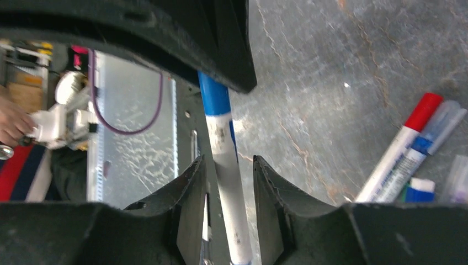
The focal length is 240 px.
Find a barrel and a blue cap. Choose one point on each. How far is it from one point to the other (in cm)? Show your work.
Barrel: pixel (224, 148), depth ≈ 13.2 cm
Blue cap: pixel (212, 94), depth ≈ 12.4 cm
Difference in the image plane ≈ 3.0 cm
Depth difference = 13.2 − 12.4 = 0.8 cm
Straight-line distance = √(difference in the image plane² + depth difference²) = √(3.0² + 0.8²) = 3.1 cm
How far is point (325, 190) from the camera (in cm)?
24.1
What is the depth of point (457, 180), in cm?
17.1
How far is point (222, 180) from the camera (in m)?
0.138
